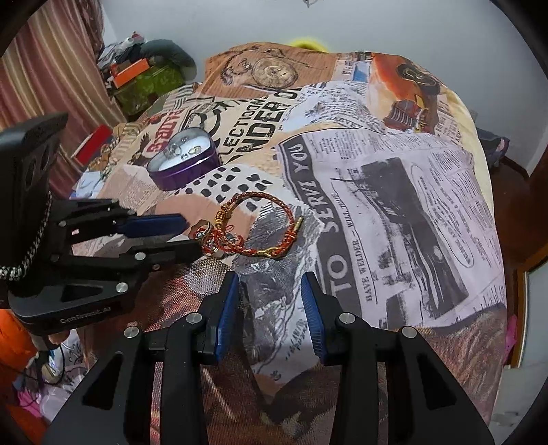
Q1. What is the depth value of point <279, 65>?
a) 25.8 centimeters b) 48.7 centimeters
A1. b)

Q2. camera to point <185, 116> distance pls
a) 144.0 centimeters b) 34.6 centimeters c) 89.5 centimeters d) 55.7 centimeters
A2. b)

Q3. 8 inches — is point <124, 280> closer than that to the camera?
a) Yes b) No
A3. a)

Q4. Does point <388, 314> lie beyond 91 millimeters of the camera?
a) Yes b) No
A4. a)

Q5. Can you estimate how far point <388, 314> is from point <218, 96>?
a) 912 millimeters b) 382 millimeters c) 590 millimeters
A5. c)

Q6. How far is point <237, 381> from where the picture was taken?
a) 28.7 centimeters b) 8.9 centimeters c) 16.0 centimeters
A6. b)

